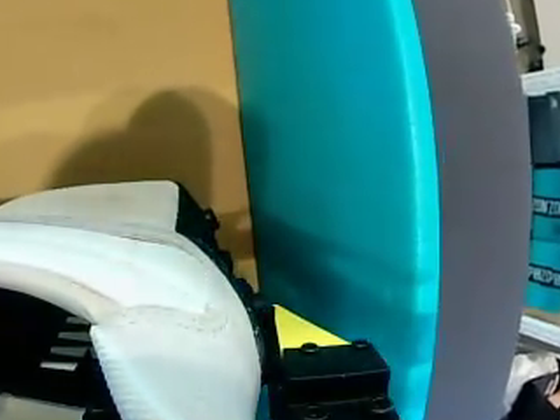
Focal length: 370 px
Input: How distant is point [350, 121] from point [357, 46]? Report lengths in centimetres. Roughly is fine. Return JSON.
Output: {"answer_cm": 2}
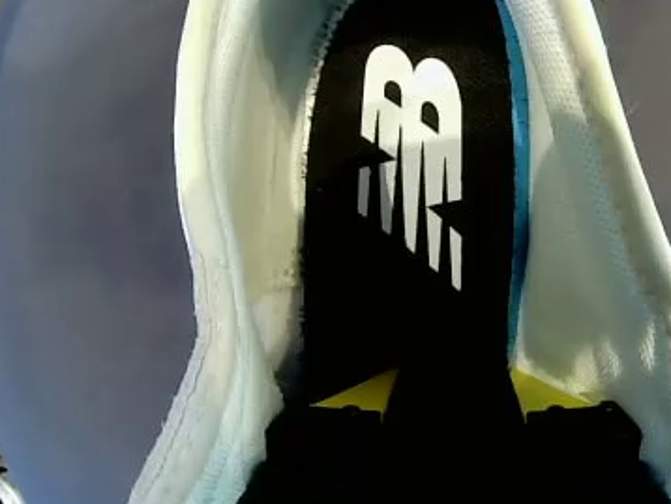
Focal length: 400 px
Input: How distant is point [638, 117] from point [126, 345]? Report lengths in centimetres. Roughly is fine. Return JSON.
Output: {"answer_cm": 24}
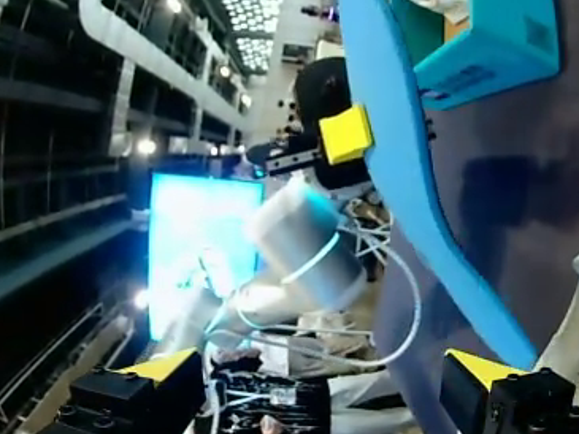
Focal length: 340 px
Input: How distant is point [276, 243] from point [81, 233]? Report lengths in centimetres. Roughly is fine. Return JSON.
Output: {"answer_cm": 595}
